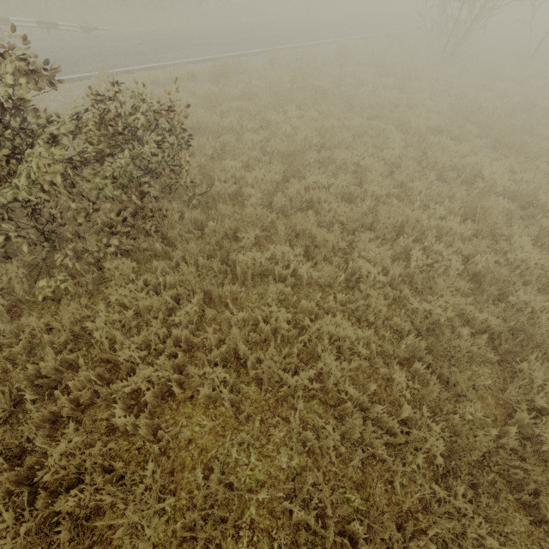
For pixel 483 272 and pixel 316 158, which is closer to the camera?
pixel 483 272

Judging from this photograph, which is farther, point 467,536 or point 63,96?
point 63,96

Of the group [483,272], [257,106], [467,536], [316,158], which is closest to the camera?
[467,536]

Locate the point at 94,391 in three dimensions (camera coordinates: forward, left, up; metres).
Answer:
(3.37, 2.20, -1.44)

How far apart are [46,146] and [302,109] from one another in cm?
830

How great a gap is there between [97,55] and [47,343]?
46.0 ft

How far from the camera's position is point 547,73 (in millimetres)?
13453

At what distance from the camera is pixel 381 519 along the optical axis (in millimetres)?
2535

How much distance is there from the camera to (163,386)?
3428 mm

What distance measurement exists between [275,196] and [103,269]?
11.7 feet

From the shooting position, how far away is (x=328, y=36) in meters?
17.3

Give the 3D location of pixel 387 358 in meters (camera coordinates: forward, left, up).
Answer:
(3.95, -1.62, -1.22)

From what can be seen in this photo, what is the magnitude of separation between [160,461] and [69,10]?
27907mm

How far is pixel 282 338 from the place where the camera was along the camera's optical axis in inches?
161

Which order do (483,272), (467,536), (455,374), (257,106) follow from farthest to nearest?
(257,106) > (483,272) > (455,374) > (467,536)

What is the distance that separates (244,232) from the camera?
5.23 metres

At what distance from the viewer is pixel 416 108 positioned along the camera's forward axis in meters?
10.4

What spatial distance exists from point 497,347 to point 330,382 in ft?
8.62

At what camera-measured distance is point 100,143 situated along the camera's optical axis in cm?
439

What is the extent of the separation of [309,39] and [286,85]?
9376 millimetres

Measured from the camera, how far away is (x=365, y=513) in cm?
284

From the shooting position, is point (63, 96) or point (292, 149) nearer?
point (292, 149)

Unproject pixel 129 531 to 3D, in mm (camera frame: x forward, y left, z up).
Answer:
(2420, 1282, -2265)
